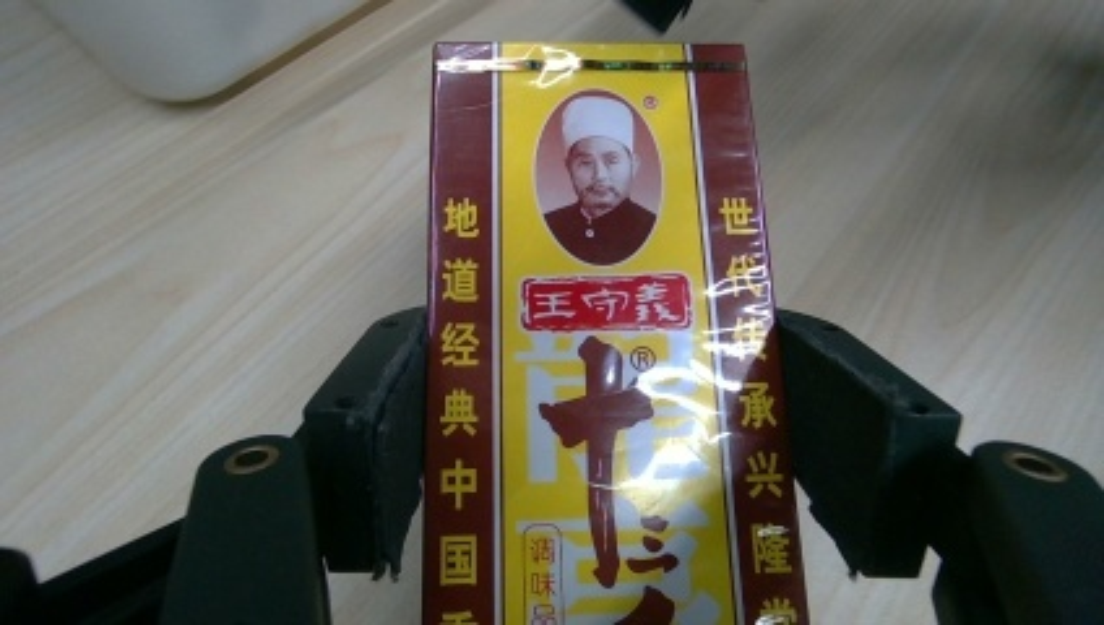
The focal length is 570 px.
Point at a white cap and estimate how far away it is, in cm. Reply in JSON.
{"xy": [594, 115], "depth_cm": 9.0}
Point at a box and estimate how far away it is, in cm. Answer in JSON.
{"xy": [610, 516], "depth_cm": 7.6}
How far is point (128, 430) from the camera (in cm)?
14.2
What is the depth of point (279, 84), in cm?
19.7
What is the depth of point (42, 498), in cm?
13.4
